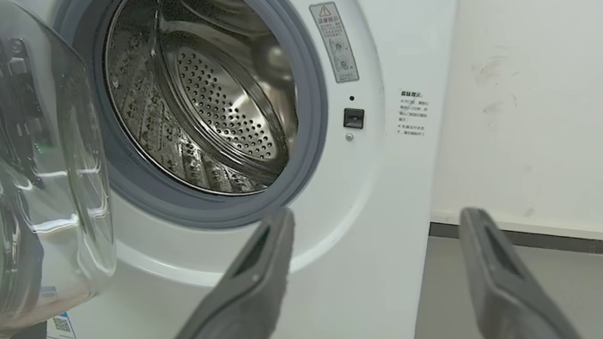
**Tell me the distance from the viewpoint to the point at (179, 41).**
About 35 in

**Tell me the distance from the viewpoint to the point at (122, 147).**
About 25 in

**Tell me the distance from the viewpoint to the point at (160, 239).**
About 24 in

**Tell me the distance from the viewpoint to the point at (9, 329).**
About 12 in

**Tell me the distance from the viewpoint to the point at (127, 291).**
About 25 in

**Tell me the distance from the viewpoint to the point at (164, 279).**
About 24 in

